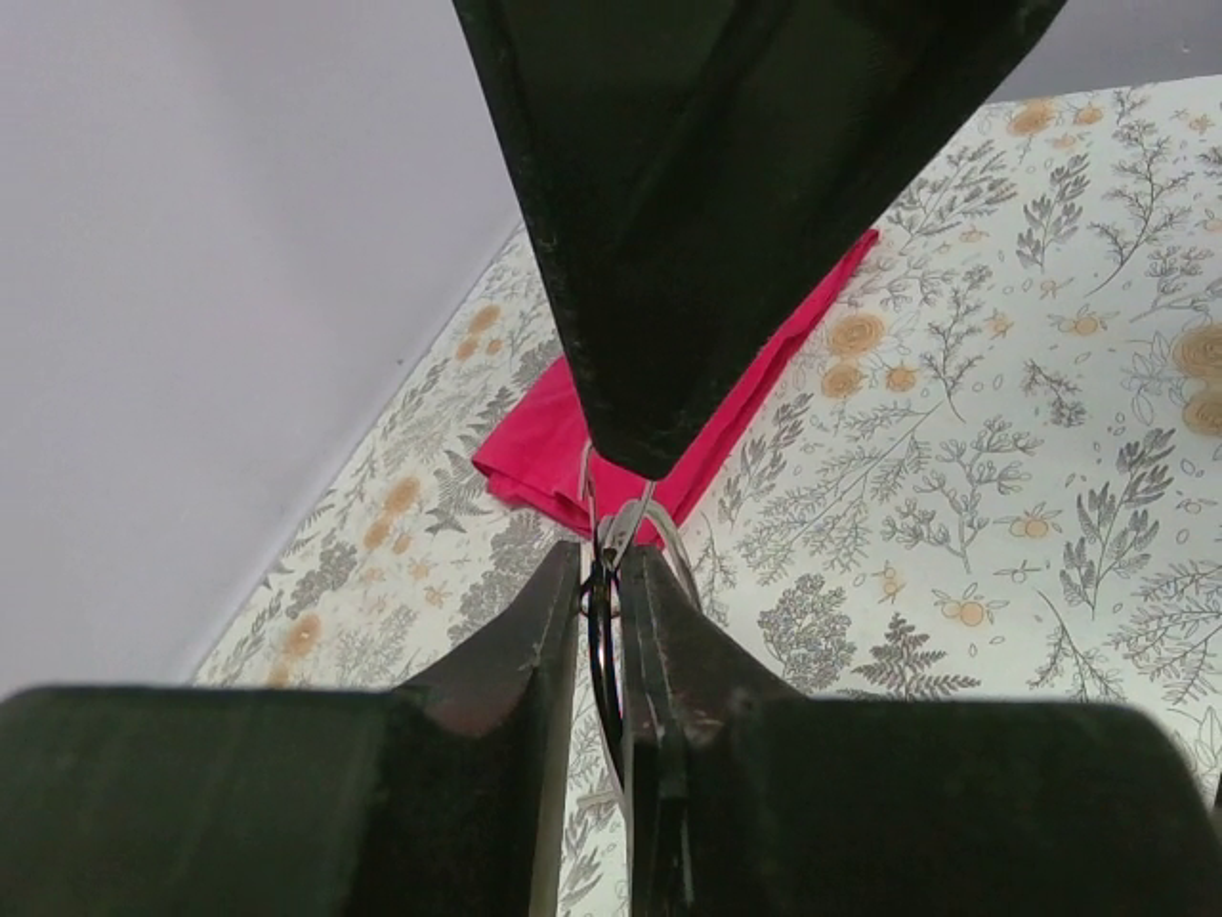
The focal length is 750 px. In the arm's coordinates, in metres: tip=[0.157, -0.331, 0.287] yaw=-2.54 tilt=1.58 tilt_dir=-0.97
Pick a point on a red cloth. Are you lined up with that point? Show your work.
Red cloth: pixel (527, 459)
Where the gripper would land if lowered straight down: (872, 859)
Gap right in the picture: about -0.195 m
Gap up in the picture: about 0.300 m
Picture right, in the arm's axes = (cos(yaw), sin(yaw)) = (cos(-2.54), sin(-2.54)) = (-0.824, -0.566)
Picture up, in the arm's axes = (-sin(yaw), cos(yaw)) = (0.566, -0.824)
Move = gap right * picture right + gap up * picture up = -0.195 * (-0.824, -0.566) + 0.300 * (0.566, -0.824) = (0.330, -0.137) m
Target = tip + move = (0.157, -0.331) + (0.330, -0.137) = (0.487, -0.468) m
Distance to move = sqrt(0.330^2 + (-0.137)^2) = 0.357 m
Lined up (within 0.02 m)? 0.357 >= 0.02, so no
